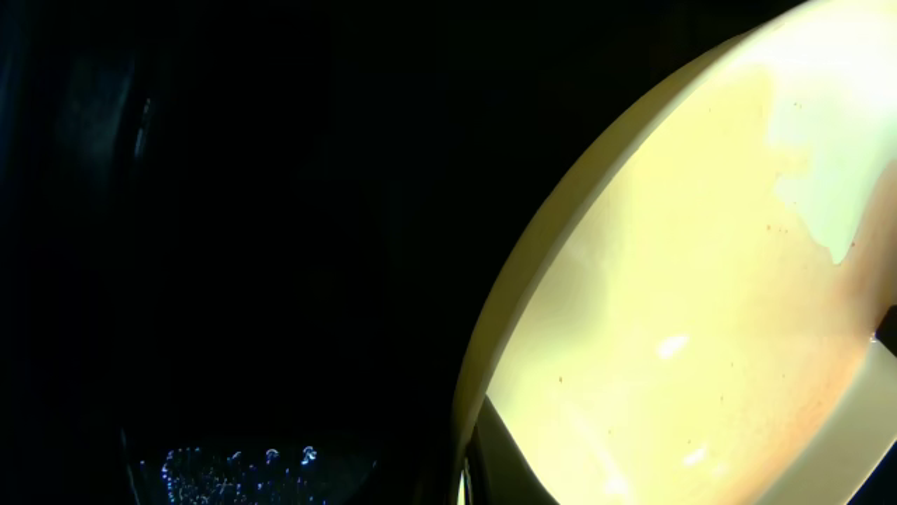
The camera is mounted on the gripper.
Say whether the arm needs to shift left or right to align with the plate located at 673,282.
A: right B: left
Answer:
A
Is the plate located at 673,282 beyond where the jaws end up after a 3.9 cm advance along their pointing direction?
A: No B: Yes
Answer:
A
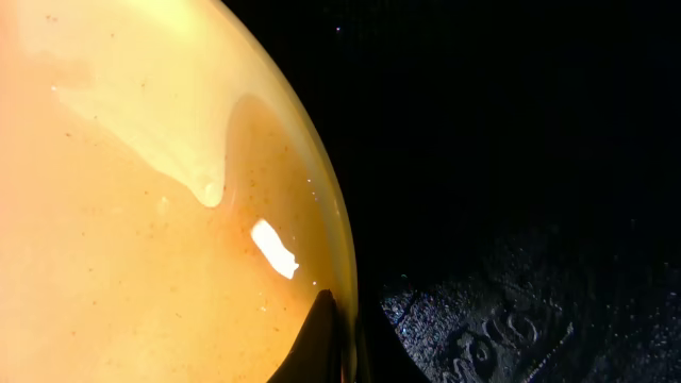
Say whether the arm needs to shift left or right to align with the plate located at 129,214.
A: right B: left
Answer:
B
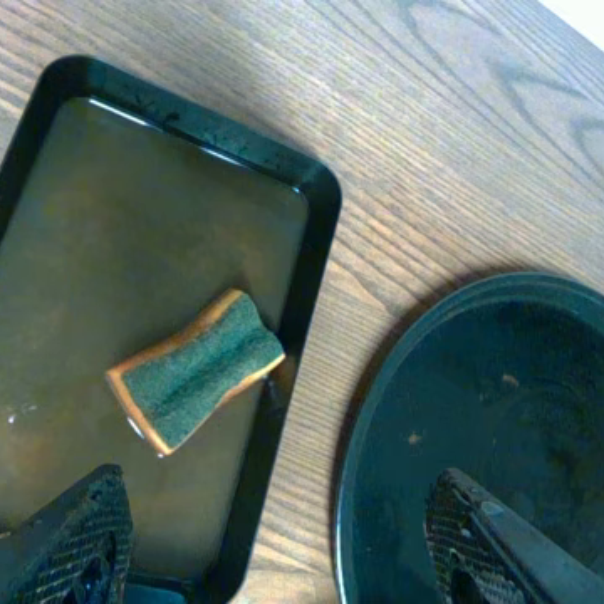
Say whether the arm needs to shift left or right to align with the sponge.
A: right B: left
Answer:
B
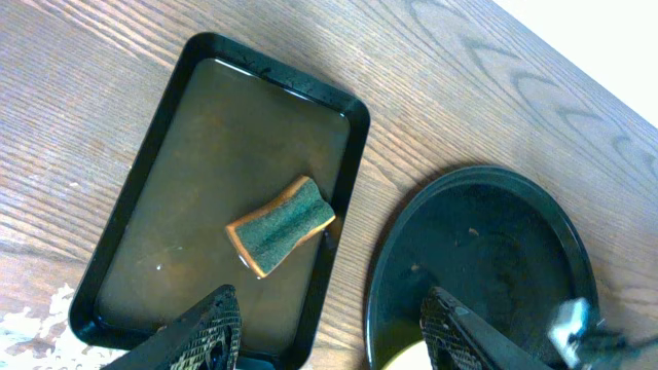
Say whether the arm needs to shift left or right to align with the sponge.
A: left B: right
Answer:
A
